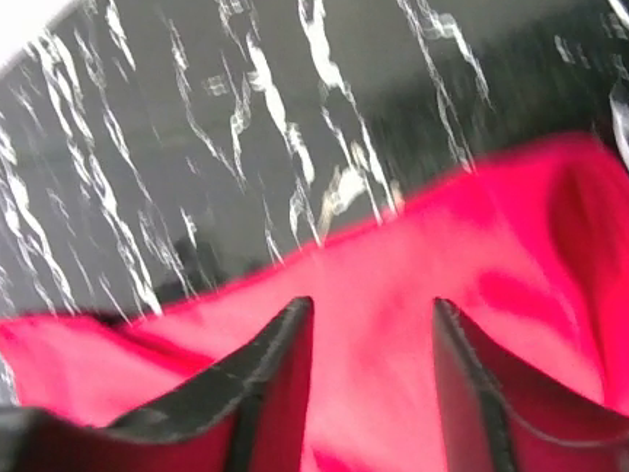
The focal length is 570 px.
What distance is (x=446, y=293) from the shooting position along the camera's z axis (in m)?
0.20

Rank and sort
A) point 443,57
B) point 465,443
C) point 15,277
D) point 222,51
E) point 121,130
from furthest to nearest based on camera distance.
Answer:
point 15,277, point 121,130, point 222,51, point 443,57, point 465,443

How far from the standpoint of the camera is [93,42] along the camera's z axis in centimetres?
31.5

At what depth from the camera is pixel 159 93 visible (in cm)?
28.7

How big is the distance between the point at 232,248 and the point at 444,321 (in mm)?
176

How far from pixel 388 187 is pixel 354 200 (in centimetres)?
1.8

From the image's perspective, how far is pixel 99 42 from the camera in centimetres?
31.1

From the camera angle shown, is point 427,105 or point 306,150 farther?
point 306,150

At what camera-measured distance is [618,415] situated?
71mm

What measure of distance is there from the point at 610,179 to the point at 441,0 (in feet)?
0.24

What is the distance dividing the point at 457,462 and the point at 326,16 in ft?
0.51

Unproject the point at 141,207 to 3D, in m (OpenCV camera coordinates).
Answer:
(-0.097, -0.016, 0.335)

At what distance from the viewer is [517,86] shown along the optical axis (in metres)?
0.16

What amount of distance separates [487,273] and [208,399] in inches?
4.65

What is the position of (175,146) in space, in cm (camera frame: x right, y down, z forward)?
(-6.8, -4.4, 29.1)

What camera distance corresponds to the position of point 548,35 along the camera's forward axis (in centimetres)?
14.8

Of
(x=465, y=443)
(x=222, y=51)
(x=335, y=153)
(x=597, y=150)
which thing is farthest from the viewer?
(x=222, y=51)

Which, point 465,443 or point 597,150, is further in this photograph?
point 597,150

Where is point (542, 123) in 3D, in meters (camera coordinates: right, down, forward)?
(0.065, -0.032, 0.157)

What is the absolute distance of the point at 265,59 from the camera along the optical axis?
0.23 m

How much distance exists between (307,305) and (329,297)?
0.10m

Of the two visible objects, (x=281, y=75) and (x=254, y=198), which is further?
(x=254, y=198)

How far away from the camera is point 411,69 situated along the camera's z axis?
18.2 cm
